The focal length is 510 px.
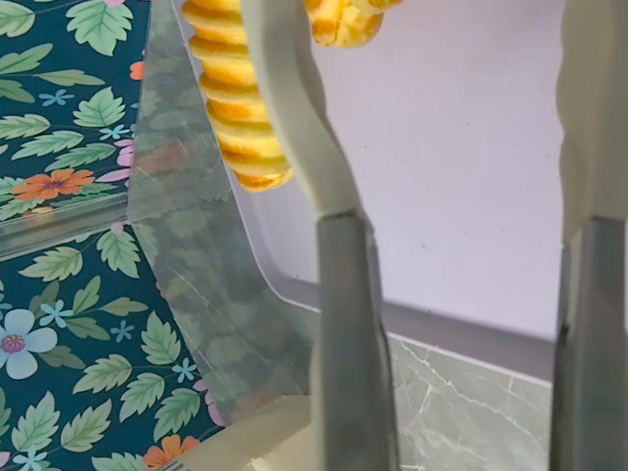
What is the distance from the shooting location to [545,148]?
161 mm

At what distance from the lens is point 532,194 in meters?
0.172

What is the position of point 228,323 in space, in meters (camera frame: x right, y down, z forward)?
(-0.082, 0.089, 0.606)

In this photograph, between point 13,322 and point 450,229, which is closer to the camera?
point 450,229

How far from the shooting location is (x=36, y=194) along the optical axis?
81.4 centimetres

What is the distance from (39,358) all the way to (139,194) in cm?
28.5

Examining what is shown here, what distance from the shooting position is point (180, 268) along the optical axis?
2.325ft

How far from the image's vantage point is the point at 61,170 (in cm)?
77.0

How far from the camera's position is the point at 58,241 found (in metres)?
0.903

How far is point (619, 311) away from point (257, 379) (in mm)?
545

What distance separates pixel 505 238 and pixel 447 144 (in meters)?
0.043

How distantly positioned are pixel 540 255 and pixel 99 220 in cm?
83.8

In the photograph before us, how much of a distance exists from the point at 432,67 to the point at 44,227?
31.60 inches

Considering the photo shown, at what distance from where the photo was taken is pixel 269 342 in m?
0.510

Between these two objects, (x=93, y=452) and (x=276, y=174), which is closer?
(x=276, y=174)

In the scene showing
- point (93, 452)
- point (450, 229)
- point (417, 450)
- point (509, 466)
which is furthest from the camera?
point (93, 452)

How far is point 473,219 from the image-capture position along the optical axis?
8.04 inches

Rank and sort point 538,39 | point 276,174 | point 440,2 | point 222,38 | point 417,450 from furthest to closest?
point 417,450
point 276,174
point 222,38
point 440,2
point 538,39

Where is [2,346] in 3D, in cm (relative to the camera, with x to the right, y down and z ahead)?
(-39.6, 14.2, 85.7)

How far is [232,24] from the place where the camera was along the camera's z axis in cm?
26.1

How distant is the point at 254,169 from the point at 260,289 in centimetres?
20.0

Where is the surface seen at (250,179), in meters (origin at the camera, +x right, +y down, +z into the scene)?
(-0.030, -0.029, 0.309)

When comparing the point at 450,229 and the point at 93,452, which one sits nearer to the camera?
the point at 450,229
